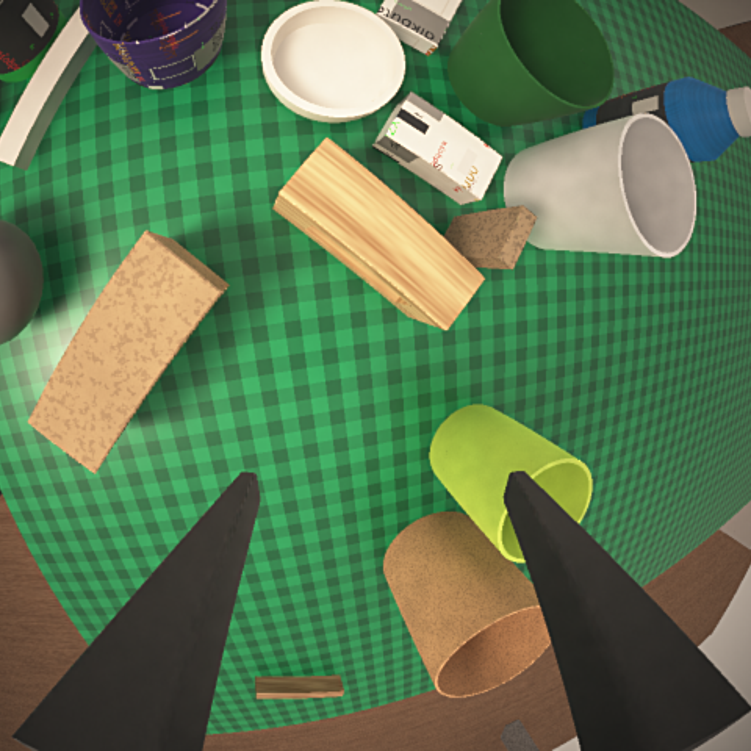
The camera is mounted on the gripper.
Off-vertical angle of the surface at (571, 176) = 1 degree
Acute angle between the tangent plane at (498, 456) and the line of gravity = 0 degrees
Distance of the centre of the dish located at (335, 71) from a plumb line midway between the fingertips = 190 millimetres
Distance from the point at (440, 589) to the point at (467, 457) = 82 millimetres
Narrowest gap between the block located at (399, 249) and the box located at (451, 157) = 31 millimetres
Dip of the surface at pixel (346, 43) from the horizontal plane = 0 degrees
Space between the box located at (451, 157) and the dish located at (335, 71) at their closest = 6 millimetres
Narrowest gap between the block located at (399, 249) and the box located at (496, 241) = 4 millimetres
